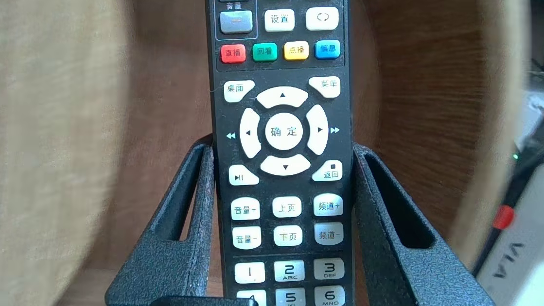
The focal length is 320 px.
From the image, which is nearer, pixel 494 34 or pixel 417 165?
pixel 494 34

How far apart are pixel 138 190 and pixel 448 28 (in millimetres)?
240

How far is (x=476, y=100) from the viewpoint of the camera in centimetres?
18.1

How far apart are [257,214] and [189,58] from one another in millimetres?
178

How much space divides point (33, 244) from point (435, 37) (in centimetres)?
25.2

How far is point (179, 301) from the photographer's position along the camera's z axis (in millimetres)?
57

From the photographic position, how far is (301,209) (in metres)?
0.107

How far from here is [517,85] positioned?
0.165 meters

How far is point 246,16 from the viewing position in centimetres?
10.1

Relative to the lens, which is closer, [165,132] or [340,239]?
[340,239]

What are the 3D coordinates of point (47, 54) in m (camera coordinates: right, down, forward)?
(-0.103, -0.045, 0.139)

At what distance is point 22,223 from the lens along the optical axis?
0.486 feet

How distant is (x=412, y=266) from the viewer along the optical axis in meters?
0.071

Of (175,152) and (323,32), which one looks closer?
(323,32)

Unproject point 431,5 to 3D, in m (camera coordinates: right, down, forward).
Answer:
(0.094, -0.087, 0.191)

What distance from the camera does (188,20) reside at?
239 millimetres

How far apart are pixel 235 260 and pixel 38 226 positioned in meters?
0.112
